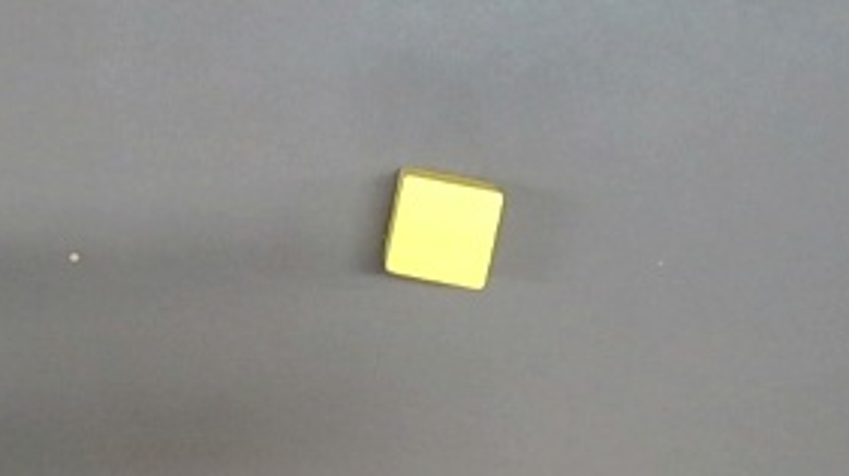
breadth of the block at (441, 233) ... 5.4 cm
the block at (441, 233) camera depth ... 56.9 cm
